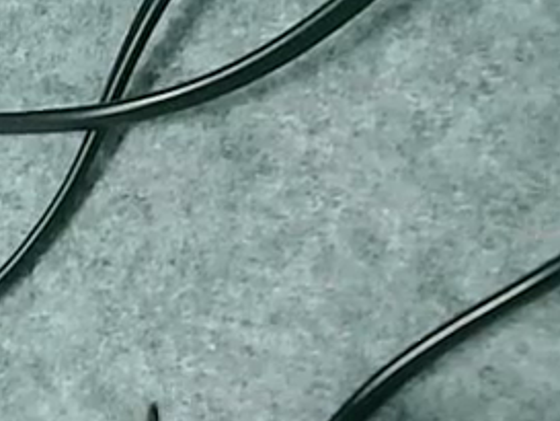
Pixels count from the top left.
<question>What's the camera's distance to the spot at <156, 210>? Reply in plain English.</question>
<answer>The camera sees the spot at <156, 210> at a depth of 16.6 cm.</answer>
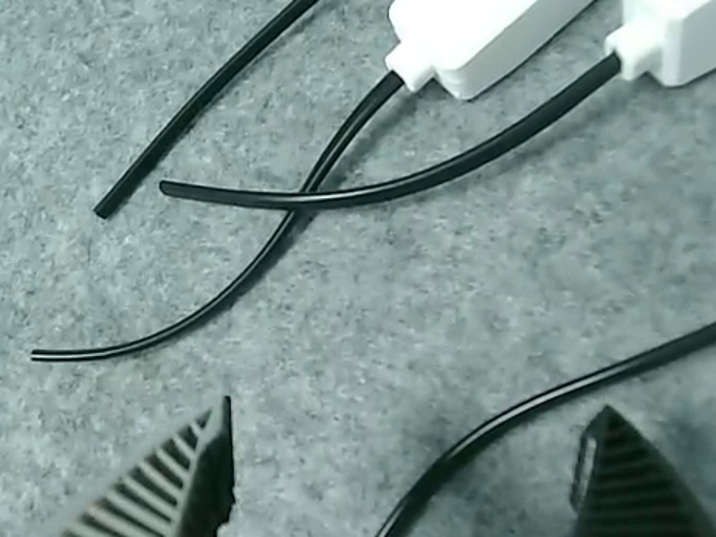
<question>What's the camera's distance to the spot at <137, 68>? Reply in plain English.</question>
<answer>The camera sees the spot at <137, 68> at a depth of 21.3 cm.</answer>
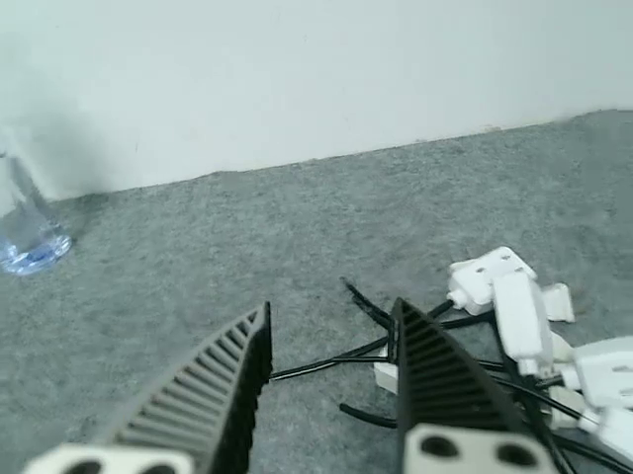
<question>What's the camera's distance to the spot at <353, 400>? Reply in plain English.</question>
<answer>The camera sees the spot at <353, 400> at a depth of 27.8 cm.</answer>
